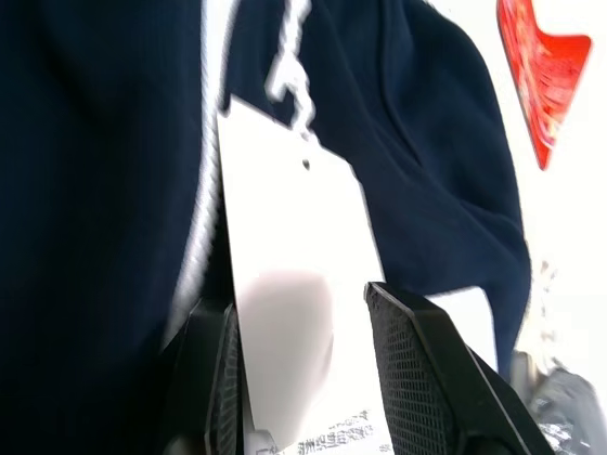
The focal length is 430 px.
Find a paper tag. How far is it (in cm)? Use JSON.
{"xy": [304, 254], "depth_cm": 10.7}
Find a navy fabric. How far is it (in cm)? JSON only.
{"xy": [65, 102], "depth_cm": 8.2}
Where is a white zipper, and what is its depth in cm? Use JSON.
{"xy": [197, 257], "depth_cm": 8.7}
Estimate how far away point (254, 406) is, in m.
0.089
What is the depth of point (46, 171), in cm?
8.0
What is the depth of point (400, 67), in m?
0.191
